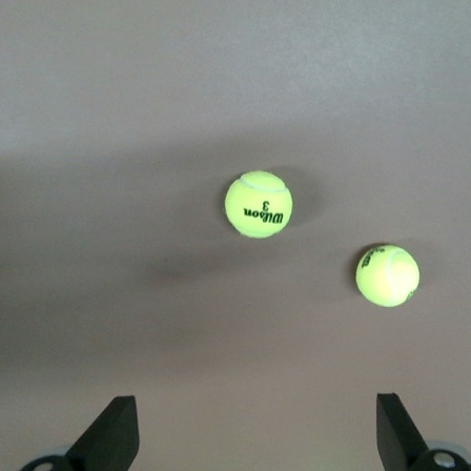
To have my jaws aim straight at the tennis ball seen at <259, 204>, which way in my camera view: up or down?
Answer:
In the camera picture, the vertical way to aim at the tennis ball seen at <259, 204> is up.
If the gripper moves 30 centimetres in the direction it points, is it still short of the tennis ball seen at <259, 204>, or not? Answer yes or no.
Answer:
no
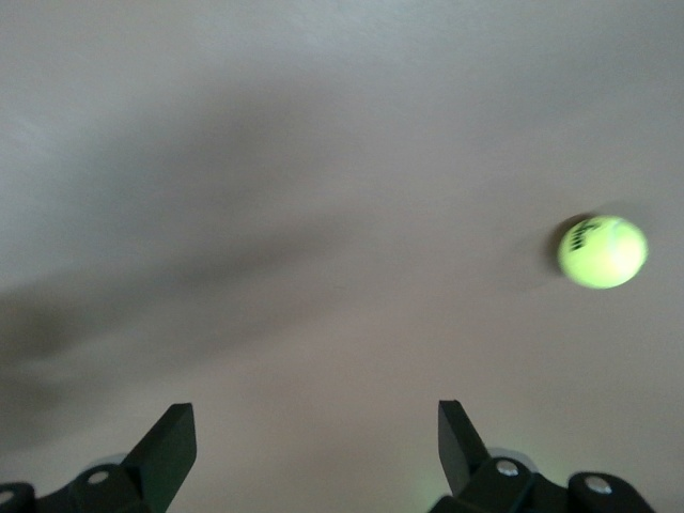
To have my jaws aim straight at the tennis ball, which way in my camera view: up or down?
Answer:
In the camera picture, the vertical way to aim at the tennis ball is up.
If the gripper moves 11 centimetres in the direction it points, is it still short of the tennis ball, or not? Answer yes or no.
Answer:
yes
